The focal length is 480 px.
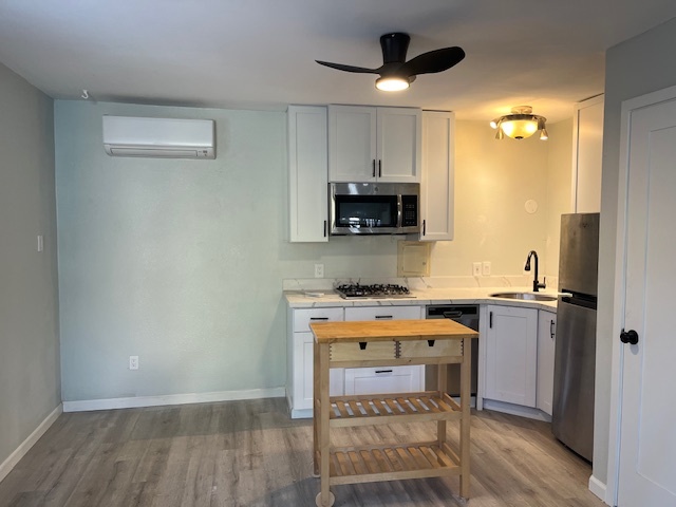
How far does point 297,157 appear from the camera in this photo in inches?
148

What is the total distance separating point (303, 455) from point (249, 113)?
8.67ft

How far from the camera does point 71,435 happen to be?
3322mm

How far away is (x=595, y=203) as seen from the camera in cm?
318

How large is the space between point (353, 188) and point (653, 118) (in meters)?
2.05

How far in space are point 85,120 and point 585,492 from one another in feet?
13.7

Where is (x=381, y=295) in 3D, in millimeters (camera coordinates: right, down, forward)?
(347, 331, 3805)

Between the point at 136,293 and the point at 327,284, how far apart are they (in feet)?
5.10

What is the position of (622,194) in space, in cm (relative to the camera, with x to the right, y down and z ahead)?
(145, -30, 245)

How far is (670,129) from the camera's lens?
220 centimetres

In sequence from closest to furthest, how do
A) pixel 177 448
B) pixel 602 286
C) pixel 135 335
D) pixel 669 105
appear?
pixel 669 105
pixel 602 286
pixel 177 448
pixel 135 335

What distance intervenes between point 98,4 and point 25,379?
7.77ft

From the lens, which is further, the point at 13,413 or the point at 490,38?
the point at 13,413

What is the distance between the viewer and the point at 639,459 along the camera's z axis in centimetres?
237

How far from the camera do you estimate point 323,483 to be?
241cm

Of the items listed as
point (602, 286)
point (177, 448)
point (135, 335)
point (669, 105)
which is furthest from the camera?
point (135, 335)

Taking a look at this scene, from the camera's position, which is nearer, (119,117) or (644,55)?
(644,55)

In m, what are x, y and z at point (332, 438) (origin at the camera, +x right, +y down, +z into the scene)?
(-0.04, 1.27, 3.29)

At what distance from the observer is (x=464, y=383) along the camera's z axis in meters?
2.50

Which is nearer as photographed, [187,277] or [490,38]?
[490,38]

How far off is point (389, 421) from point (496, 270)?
2.44 metres

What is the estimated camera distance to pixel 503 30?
7.70 feet

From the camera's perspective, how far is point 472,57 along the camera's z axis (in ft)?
8.94
